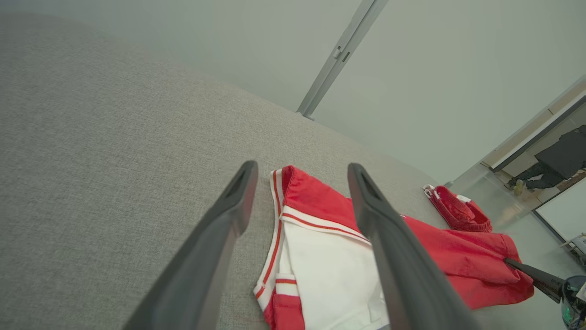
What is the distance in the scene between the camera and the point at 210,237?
0.215 feet

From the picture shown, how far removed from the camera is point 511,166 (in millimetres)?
3213

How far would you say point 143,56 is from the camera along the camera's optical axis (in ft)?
1.17

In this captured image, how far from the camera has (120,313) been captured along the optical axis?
0.14 metres

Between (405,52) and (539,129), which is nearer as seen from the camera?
(405,52)

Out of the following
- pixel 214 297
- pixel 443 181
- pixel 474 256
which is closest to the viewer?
pixel 214 297

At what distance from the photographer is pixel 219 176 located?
25.1 centimetres

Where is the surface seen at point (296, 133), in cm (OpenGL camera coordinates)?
(0.6, 4.3, -41.0)

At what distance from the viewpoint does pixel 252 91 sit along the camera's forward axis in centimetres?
75.3

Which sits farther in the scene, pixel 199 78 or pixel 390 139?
pixel 390 139

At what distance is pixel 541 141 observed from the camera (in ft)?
9.75

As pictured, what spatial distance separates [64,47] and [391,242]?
1.426 ft

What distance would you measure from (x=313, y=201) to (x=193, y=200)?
141mm

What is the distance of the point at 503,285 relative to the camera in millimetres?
310

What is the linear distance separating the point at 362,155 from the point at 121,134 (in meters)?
0.42

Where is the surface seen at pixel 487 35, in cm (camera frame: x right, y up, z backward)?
(66.1, 41.3, -73.2)

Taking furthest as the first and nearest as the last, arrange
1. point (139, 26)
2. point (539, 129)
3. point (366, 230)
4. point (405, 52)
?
point (539, 129)
point (405, 52)
point (139, 26)
point (366, 230)

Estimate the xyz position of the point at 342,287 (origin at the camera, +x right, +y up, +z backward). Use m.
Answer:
(0.052, -0.138, -0.236)

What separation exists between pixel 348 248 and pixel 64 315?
26.0 centimetres

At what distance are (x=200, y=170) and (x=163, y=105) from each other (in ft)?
0.38

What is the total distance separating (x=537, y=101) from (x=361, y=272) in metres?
1.22

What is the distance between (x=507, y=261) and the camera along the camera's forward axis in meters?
0.32
